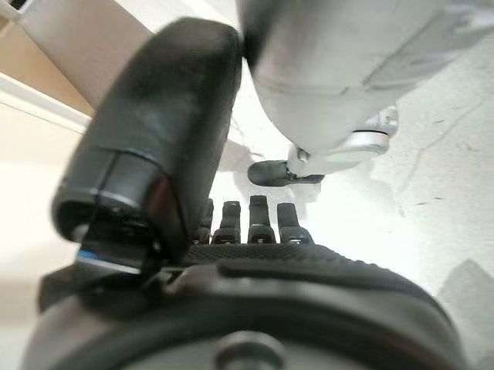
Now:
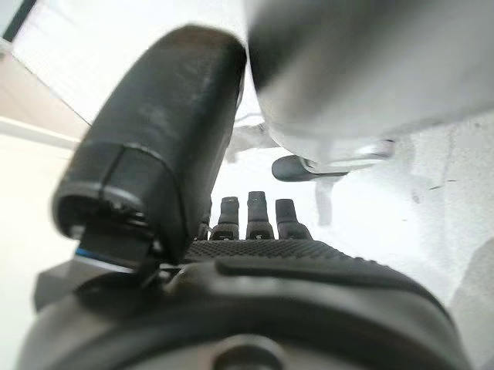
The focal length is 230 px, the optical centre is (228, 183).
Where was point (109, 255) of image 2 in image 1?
on the gripper
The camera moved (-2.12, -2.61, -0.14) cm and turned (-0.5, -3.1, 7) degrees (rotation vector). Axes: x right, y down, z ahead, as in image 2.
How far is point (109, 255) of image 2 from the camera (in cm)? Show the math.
In image 1: it moves with the camera, so can't triangulate
Depth ≈ 5.4 cm
